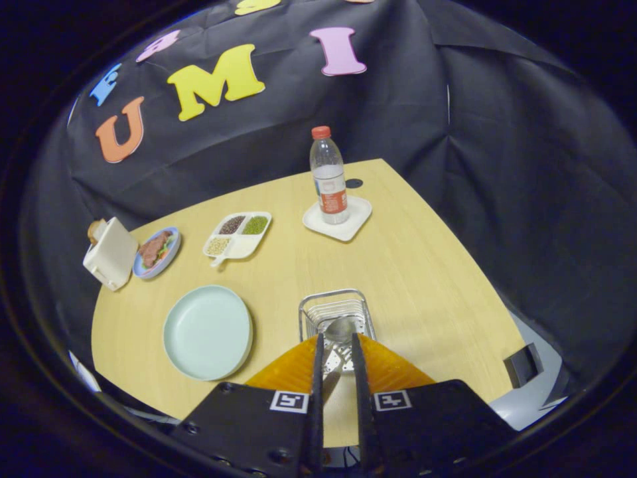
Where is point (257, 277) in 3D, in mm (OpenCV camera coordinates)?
(-115, 82, 385)

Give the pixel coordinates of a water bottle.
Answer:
(328, 175)

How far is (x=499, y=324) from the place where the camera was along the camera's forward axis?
0.656ft

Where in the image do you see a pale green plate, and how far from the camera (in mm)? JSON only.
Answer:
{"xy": [208, 332], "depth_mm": 297}

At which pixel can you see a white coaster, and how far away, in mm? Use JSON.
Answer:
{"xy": [346, 226], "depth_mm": 441}

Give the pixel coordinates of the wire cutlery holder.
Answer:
[310,312]

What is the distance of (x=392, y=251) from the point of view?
14.65 inches

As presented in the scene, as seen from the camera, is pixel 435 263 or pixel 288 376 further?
pixel 435 263

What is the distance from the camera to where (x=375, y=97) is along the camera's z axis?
2.110 feet

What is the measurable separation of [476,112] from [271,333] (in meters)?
0.98

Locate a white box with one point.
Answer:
(109, 253)

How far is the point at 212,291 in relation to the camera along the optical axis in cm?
34.9

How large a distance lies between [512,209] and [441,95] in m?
0.61

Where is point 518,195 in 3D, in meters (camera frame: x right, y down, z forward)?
(0.698, -0.189, 0.487)

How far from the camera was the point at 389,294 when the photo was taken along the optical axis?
30.2 centimetres

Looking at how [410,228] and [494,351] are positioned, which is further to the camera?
[410,228]

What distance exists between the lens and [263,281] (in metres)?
0.37

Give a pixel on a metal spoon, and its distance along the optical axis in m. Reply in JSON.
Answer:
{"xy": [341, 328], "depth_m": 0.257}

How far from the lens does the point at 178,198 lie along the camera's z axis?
784 mm

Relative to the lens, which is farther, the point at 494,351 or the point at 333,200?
the point at 333,200

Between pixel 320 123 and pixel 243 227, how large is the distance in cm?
55.6

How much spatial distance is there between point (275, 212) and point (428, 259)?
393 millimetres

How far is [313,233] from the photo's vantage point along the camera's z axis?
45.5cm
